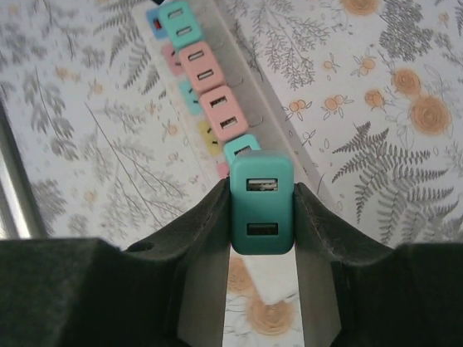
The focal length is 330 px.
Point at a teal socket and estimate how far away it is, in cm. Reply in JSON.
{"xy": [244, 144], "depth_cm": 23.6}
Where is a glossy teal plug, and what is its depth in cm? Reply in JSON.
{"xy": [260, 176], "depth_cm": 13.0}
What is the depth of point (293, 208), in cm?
12.7
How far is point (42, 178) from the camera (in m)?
0.303
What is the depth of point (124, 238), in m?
0.291
